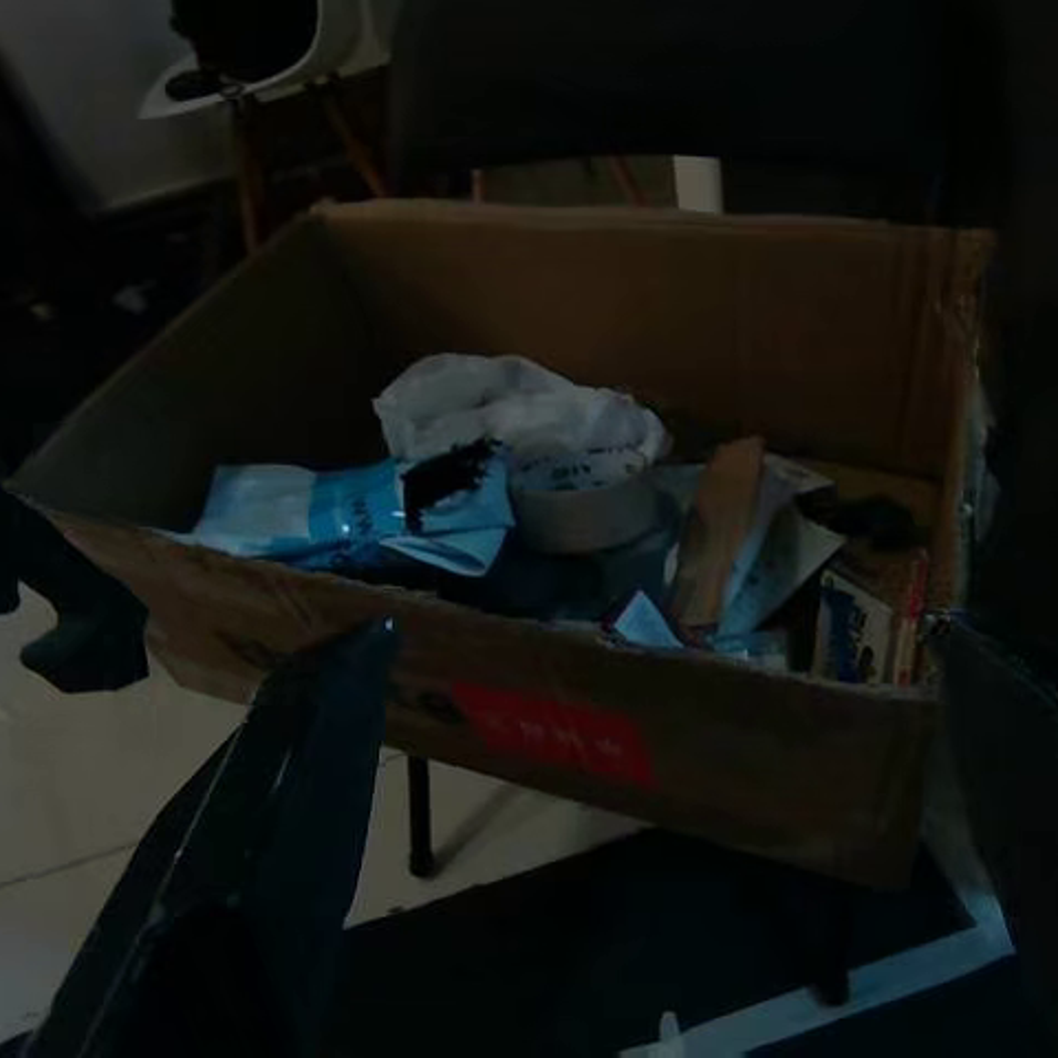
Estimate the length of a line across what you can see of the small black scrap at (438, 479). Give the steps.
Actual span ≈ 7.0 cm
Opposite edges: (404, 508), (490, 439)
Apparent span = √((490 - 404)² + (508 - 439)²) = 110 px
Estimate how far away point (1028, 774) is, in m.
0.084
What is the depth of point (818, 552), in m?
0.553
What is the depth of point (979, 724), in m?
0.095
